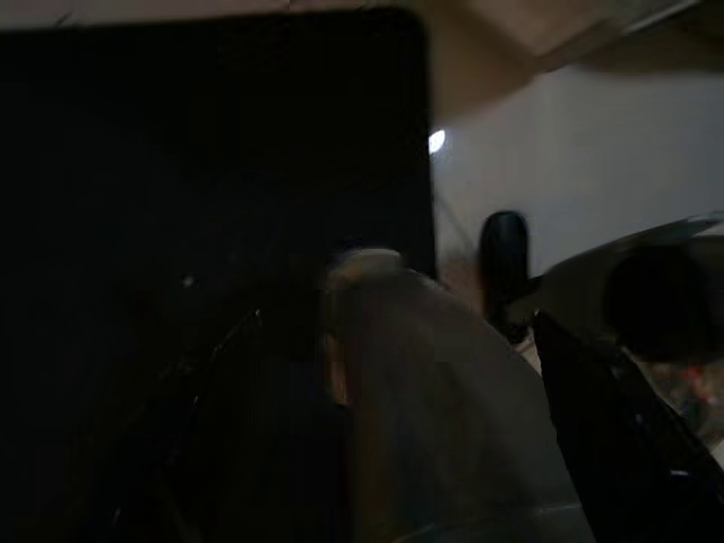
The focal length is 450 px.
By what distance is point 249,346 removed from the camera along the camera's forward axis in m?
0.11

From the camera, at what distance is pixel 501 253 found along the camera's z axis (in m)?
0.65

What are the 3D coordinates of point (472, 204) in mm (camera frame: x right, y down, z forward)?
(154, -97, 644)

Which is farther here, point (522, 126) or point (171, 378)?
point (522, 126)

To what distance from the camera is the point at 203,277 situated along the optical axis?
0.62m

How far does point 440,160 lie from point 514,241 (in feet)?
0.51

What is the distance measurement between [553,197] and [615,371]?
625 millimetres

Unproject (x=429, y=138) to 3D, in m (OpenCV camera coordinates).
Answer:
(0.090, -0.184, 0.626)

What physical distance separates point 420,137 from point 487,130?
0.09m

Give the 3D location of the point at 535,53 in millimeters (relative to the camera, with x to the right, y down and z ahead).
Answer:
(232, -295, 610)

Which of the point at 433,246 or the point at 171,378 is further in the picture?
the point at 433,246

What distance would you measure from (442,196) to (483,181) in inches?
2.41

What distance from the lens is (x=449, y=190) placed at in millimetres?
639

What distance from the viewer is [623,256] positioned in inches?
13.58

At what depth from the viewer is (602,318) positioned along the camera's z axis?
14.24 inches

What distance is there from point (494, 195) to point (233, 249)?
1.216ft

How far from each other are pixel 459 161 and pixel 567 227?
0.18 meters

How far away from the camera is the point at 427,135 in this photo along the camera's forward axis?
2.050 ft

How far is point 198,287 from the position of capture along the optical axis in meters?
0.62

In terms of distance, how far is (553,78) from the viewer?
2.036 ft
